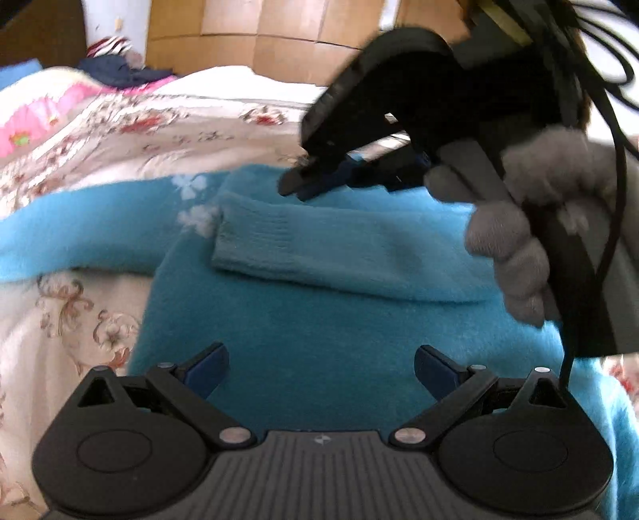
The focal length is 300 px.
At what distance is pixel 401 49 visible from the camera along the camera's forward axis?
0.08m

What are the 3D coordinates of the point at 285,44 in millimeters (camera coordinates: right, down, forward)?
(-255, -1642, 1619)

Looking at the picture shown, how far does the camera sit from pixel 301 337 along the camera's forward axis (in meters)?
0.18

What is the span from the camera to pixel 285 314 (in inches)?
7.54

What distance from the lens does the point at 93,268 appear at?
0.18 m

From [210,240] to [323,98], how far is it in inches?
5.22

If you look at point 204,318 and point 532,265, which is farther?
point 204,318

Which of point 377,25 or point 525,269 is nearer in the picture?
point 525,269

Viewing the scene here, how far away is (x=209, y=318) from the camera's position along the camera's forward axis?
6.64 inches

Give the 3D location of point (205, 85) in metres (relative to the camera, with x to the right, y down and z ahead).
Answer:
(-0.371, -0.609, 0.750)

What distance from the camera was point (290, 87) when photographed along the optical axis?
914mm

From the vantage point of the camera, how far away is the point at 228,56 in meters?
1.62

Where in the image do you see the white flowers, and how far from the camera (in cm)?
(189, 184), 29.0 cm

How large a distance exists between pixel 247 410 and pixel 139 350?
6.8cm

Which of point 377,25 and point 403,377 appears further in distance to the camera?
point 377,25

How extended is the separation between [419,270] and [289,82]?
7.099 ft

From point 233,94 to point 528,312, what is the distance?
0.95 m

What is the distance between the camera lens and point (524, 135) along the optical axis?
3.43 inches
